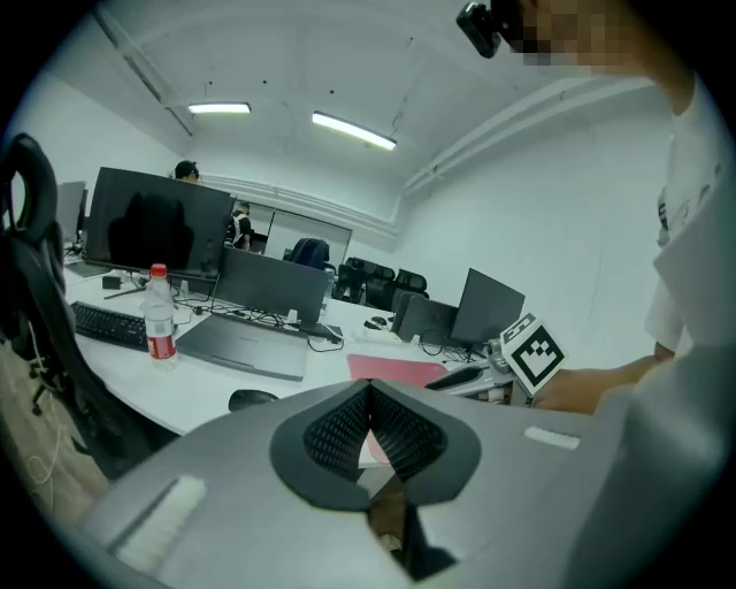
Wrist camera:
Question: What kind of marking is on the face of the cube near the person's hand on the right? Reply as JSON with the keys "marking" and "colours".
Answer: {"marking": "square fiducial-style pattern", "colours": ["black", "white"]}

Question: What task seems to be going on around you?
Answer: Handling something with grippers at a desk

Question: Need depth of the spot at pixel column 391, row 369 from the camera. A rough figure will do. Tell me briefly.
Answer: Approximately 2 ft.

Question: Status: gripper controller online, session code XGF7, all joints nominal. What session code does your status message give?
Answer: Session code XGF7

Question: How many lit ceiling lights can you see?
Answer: Two lights

